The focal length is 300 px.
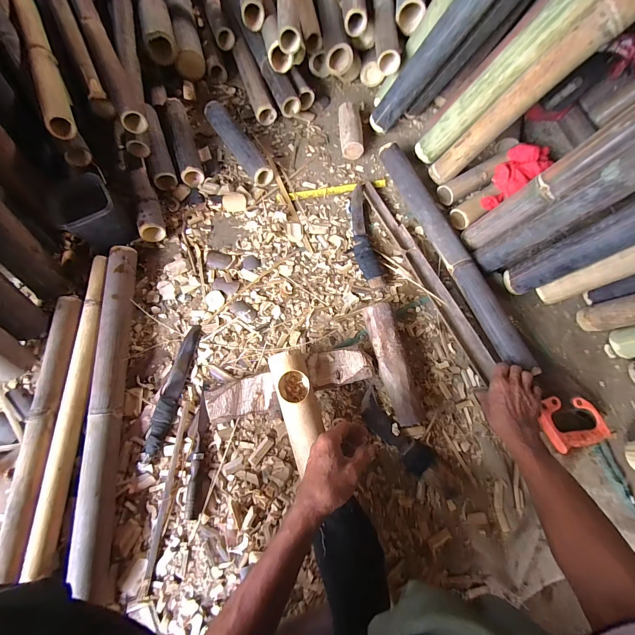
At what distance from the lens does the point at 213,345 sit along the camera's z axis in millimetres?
649

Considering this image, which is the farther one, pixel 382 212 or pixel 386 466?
pixel 382 212

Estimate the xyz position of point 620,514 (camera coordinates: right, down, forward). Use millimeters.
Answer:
(579, 377, 573)

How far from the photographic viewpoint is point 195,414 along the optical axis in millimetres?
603

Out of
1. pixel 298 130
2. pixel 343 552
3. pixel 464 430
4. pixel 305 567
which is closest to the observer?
pixel 343 552

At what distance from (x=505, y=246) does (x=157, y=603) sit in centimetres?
93.5

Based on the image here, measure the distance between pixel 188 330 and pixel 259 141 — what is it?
21.82 inches

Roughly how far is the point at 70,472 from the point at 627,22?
4.038 feet

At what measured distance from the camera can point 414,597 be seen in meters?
0.248

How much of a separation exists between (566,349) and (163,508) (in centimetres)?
90.4

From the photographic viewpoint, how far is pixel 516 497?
1.890 ft

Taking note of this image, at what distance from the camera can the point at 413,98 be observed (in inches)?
30.21

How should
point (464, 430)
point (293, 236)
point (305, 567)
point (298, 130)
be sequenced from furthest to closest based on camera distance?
point (298, 130) > point (293, 236) > point (464, 430) > point (305, 567)

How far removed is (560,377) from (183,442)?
79.8 cm

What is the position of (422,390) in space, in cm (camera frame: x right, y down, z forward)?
(22.5, 15.7, 64.5)

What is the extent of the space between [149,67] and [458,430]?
1.207 m

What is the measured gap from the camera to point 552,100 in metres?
0.752

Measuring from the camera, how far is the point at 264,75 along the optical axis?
0.820 meters

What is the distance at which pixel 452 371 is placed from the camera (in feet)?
2.150

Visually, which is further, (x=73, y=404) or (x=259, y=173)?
(x=259, y=173)

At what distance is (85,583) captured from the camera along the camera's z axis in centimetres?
46.7

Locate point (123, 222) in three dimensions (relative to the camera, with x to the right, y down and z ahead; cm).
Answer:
(-44.6, -21.8, 68.8)

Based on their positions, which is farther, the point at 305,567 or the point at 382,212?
the point at 382,212
